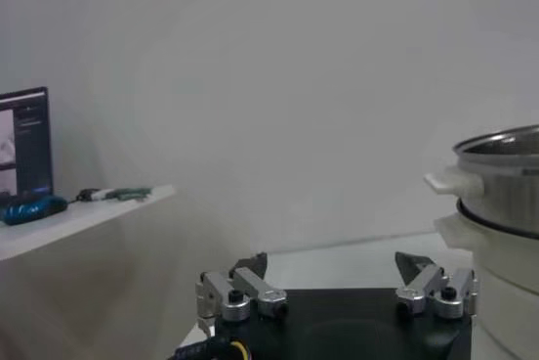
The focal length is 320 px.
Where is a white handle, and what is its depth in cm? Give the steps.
Location: (454, 181)
Endpoints: (425, 177), (484, 185)
Span in the image = √((484 - 425)² + (185 - 177)²) = 60 px
Real span ≈ 6.6 cm
Distance = focal length × real span / span in the image = 320 × 6.6 / 60 = 35.2 cm
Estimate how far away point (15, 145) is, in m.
0.652
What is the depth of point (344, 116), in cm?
69.4
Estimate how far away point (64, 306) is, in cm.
83.7
